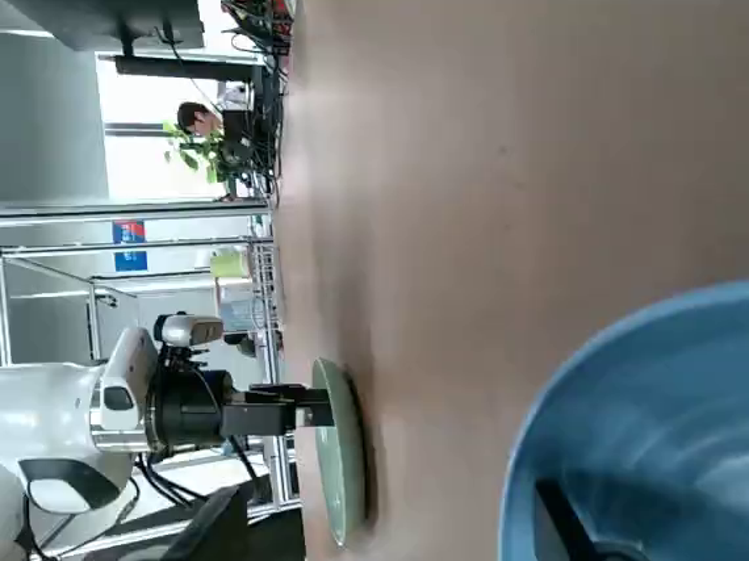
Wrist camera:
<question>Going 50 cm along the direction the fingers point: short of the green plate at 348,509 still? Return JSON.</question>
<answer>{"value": false}</answer>
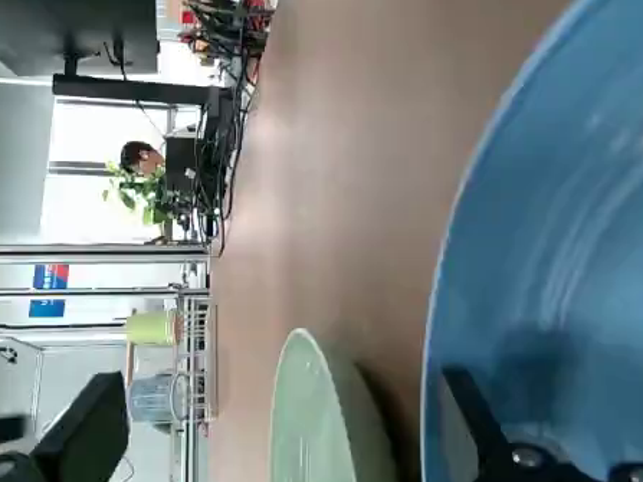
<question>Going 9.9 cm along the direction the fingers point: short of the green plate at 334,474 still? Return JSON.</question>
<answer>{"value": true}</answer>
